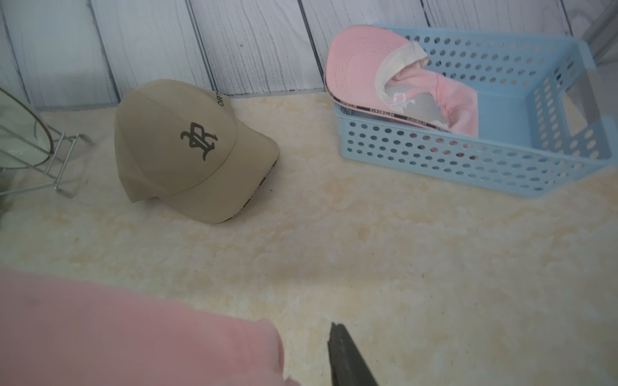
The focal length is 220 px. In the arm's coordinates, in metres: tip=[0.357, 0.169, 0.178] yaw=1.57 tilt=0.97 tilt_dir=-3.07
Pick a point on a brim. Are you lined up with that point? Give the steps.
Brim: pixel (215, 200)
Going straight down, the gripper lands at: (321, 332)
Gap right in the image ≈ -0.146 m
Gap up in the image ≈ 0.154 m
Image right, in the arm's axes = (cos(yaw), sin(yaw)) = (cos(1.57), sin(1.57)) = (0.001, 1.000)
Image up, in the arm's axes = (-sin(yaw), cos(yaw)) = (-1.000, 0.001)
Move = gap right * image right + gap up * image up = -0.146 * (0.001, 1.000) + 0.154 * (-1.000, 0.001) = (-0.154, -0.146) m
New position = tip + move = (0.357, 0.169) + (-0.154, -0.146) = (0.203, 0.023) m
Length of the move = sqrt((-0.154)^2 + (-0.146)^2) = 0.212 m
Lined up (within 0.02 m)? 0.212 >= 0.02, so no
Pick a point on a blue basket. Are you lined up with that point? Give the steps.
Blue basket: pixel (524, 157)
Going straight down, the gripper lands at: (321, 332)
Gap right in the image ≈ 0.228 m
Gap up in the image ≈ 0.158 m
Image right, in the arm's axes = (cos(yaw), sin(yaw)) = (cos(1.57), sin(1.57)) = (0.001, 1.000)
Image up, in the arm's axes = (-sin(yaw), cos(yaw)) = (-1.000, 0.001)
Move = gap right * image right + gap up * image up = 0.228 * (0.001, 1.000) + 0.158 * (-1.000, 0.001) = (-0.158, 0.228) m
New position = tip + move = (0.357, 0.169) + (-0.158, 0.228) = (0.199, 0.397) m
Length of the move = sqrt((-0.158)^2 + 0.228^2) = 0.277 m
Lined up (within 0.02 m)? 0.277 >= 0.02, so no
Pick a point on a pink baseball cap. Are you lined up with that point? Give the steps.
Pink baseball cap: pixel (376, 78)
Going straight down, the gripper lands at: (321, 332)
Gap right in the image ≈ 0.082 m
Gap up in the image ≈ 0.265 m
Image right, in the arm's axes = (cos(yaw), sin(yaw)) = (cos(1.57), sin(1.57)) = (0.001, 1.000)
Image up, in the arm's axes = (-sin(yaw), cos(yaw)) = (-1.000, 0.001)
Move = gap right * image right + gap up * image up = 0.082 * (0.001, 1.000) + 0.265 * (-1.000, 0.001) = (-0.265, 0.082) m
New position = tip + move = (0.357, 0.169) + (-0.265, 0.082) = (0.092, 0.251) m
Length of the move = sqrt((-0.265)^2 + 0.082^2) = 0.277 m
Lined up (within 0.02 m)? 0.277 >= 0.02, so no
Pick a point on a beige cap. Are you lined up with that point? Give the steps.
Beige cap: pixel (191, 158)
Going straight down, the gripper lands at: (321, 332)
Gap right in the image ≈ -0.165 m
Gap up in the image ≈ 0.189 m
Image right, in the arm's axes = (cos(yaw), sin(yaw)) = (cos(1.57), sin(1.57)) = (0.001, 1.000)
Image up, in the arm's axes = (-sin(yaw), cos(yaw)) = (-1.000, 0.001)
Move = gap right * image right + gap up * image up = -0.165 * (0.001, 1.000) + 0.189 * (-1.000, 0.001) = (-0.189, -0.165) m
New position = tip + move = (0.357, 0.169) + (-0.189, -0.165) = (0.168, 0.004) m
Length of the move = sqrt((-0.189)^2 + (-0.165)^2) = 0.251 m
Lined up (within 0.02 m)? 0.251 >= 0.02, so no
